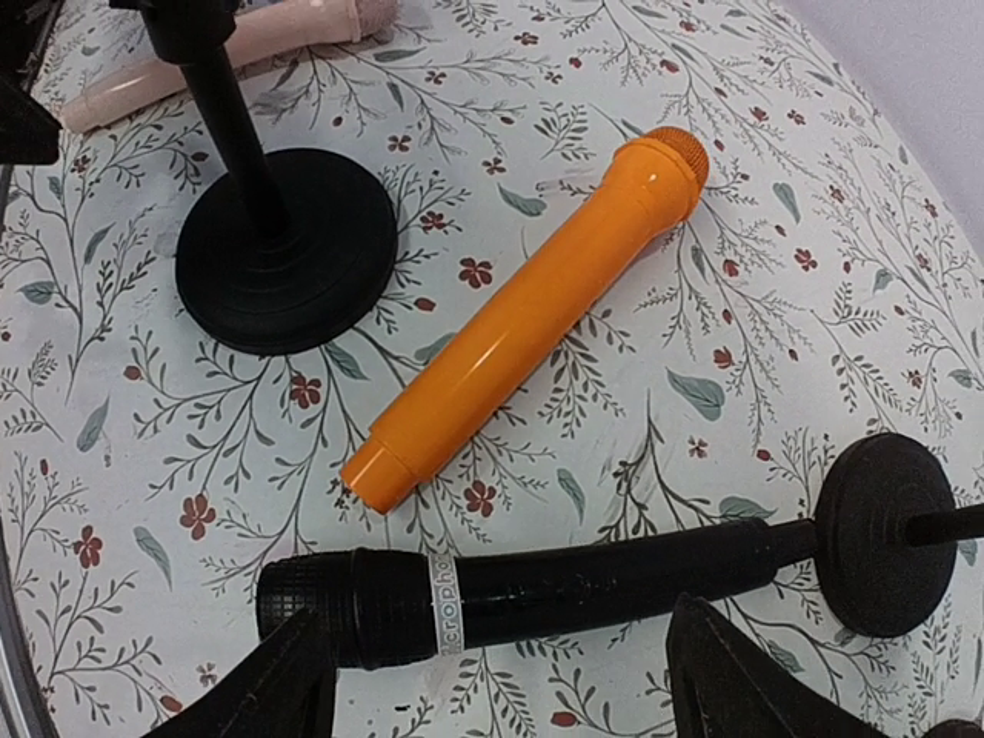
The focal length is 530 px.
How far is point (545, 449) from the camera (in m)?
0.22
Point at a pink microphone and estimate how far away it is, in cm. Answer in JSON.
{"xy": [274, 29], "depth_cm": 26.2}
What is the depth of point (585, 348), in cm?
23.8
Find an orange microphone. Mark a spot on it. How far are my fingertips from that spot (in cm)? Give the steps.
Where the fingertips would meet: at (500, 633), depth ~ 9.3 cm
Orange microphone: at (654, 180), depth ~ 22.3 cm
Forward = object depth - fingertip depth = 22.3 - 9.3 = 13.0 cm
Right of the fingertips ~ 7.2 cm
Down from the fingertips ~ -13.7 cm
Distance = sqrt(forward**2 + right**2 + down**2) = sqrt(13.0**2 + 7.2**2 + (-13.7)**2) = 20.2 cm
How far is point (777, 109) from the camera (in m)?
0.32
